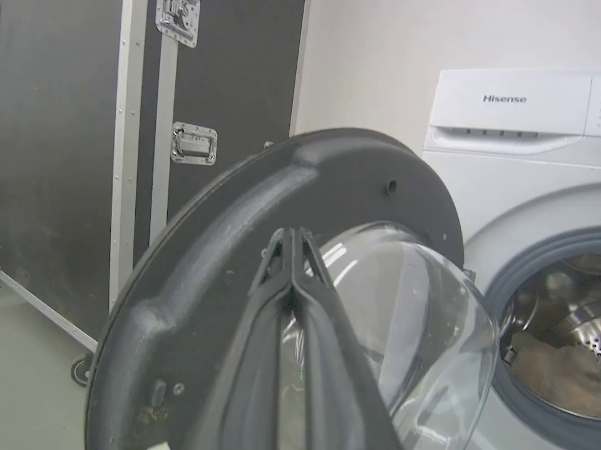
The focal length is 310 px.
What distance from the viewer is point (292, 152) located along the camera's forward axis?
0.774 feet

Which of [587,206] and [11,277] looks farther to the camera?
[11,277]

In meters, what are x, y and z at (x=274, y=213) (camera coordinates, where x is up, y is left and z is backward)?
(0.008, 0.018, -0.209)

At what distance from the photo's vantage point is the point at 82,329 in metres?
0.730

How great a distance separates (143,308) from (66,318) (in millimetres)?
776

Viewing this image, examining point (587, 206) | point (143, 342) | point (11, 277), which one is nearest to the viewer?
point (143, 342)

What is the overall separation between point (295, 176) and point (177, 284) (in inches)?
4.45

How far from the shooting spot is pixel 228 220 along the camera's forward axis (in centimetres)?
21.6

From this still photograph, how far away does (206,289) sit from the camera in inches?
7.99

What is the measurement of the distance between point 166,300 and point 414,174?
0.843 ft

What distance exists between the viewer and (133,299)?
196mm

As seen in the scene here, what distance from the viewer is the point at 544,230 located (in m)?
0.444

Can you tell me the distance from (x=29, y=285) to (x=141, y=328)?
959mm

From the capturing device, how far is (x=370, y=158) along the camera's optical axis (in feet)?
0.902

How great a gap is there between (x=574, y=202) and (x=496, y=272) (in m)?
0.145

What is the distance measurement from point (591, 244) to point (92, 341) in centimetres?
96.6

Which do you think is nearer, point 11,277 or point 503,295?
point 503,295

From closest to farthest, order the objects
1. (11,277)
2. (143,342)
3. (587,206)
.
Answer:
(143,342), (587,206), (11,277)

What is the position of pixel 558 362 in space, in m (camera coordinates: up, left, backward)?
(-0.277, -0.515, -0.600)

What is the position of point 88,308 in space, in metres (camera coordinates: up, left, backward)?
(-0.196, 0.496, -0.700)

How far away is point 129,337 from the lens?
190 millimetres

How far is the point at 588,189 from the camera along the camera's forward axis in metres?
0.409

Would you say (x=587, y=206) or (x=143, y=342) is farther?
(x=587, y=206)
